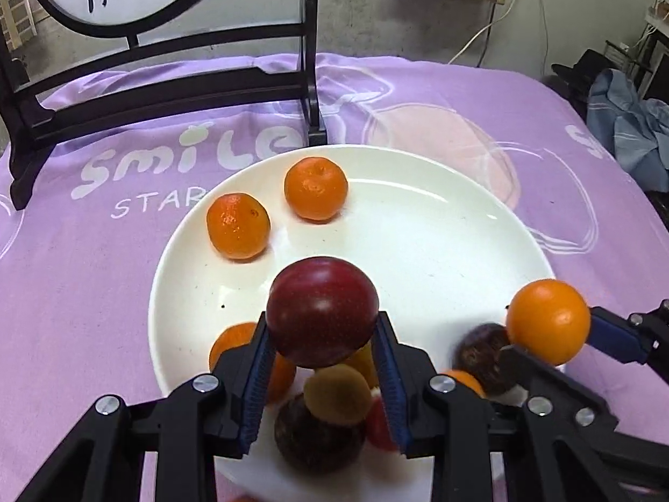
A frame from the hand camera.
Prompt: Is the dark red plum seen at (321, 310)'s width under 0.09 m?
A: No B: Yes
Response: B

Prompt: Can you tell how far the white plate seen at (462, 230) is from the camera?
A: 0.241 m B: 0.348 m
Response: A

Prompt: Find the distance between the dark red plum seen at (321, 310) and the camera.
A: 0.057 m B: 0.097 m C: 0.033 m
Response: B

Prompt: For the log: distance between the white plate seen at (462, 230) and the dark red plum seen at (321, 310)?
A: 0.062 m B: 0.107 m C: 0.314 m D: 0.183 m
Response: D

